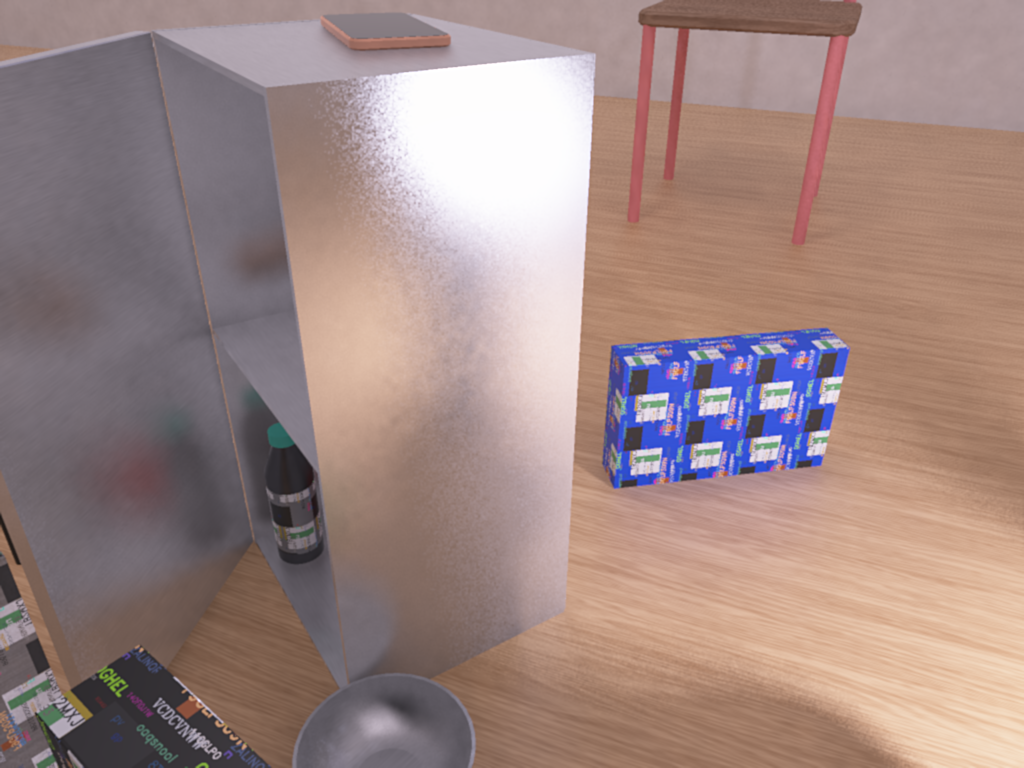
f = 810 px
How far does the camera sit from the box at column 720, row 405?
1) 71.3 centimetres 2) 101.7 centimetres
2) 101.7 centimetres
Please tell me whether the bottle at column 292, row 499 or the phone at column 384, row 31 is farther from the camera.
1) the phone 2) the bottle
2) the bottle
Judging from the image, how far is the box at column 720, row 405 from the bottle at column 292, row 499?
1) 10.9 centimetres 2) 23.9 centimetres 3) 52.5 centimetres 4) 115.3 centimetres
3) 52.5 centimetres
